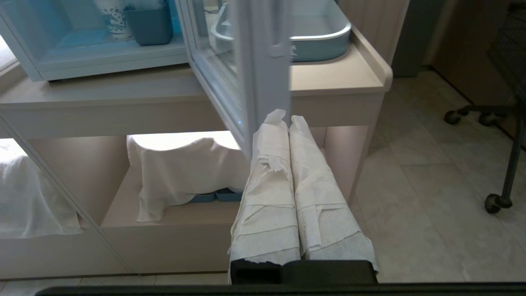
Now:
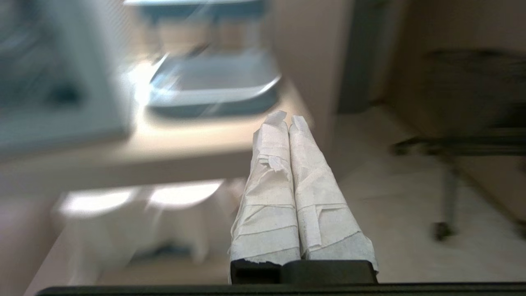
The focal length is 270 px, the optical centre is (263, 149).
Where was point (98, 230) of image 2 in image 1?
[165, 169]
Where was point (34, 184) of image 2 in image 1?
[122, 115]
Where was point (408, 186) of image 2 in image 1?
[459, 156]
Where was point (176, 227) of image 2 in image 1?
[236, 171]
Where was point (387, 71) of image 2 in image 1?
[445, 32]
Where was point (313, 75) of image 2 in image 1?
[374, 29]
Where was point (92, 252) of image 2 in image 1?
[158, 189]
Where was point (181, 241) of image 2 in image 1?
[238, 187]
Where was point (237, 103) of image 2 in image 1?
[313, 46]
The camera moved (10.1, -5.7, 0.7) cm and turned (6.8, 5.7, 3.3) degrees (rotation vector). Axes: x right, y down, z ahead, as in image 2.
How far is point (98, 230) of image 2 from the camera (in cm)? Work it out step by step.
In image 1: (165, 169)
Lens distortion: small
With the camera's turn undone = (165, 169) rotated by (-6.8, -5.7, -3.3) degrees = (134, 210)
Shift in x = 134 − 98 = 36 px
Pixels from centre = 134 − 263 = -129 px
Depth = (focal length × move right − pixels from centre × move ahead) ÷ shift = (270 × 10.1 − (-129) × 0.7) ÷ 36 = (2727 − (-90.3)) ÷ 36 = 2817.3 ÷ 36 = 78.3 cm
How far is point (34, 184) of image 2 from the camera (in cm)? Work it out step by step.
In image 1: (122, 115)
Lens distortion: small
With the camera's turn undone = (122, 115) rotated by (-6.8, -5.7, -3.3) degrees = (86, 156)
Shift in x = 86 − 34 = 52 px
Pixels from centre = 86 − 263 = -177 px
Depth = (focal length × move right − pixels from centre × move ahead) ÷ shift = (270 × 10.1 − (-177) × 0.7) ÷ 52 = (2727 − (-123.9)) ÷ 52 = 2850.9 ÷ 52 = 54.8 cm
